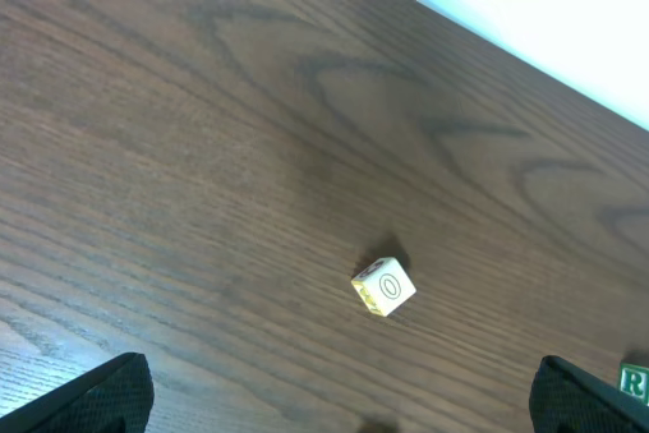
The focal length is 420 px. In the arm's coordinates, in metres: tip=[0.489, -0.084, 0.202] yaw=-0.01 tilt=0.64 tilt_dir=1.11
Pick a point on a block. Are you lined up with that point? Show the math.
Block: at (383, 286)
Spot straight below the gripper: (245, 308)
Offset right in the image ~ 0.092 m
Offset up in the image ~ 0.016 m
Image right, in the arm's axes = (cos(yaw), sin(yaw)) = (cos(-0.01), sin(-0.01)) = (1.000, -0.010)
Image up, in the arm's axes = (-sin(yaw), cos(yaw)) = (0.010, 1.000)
Move = offset right * image right + offset up * image up = 0.092 * (1.000, -0.010) + 0.016 * (0.010, 1.000) = (0.092, 0.015) m
New position = tip + move = (0.489, -0.084) + (0.092, 0.015) = (0.581, -0.069) m
Length of the move = sqrt(0.092**2 + 0.015**2) = 0.093 m
Lined up (within 0.02 m)? 0.093 >= 0.02, so no
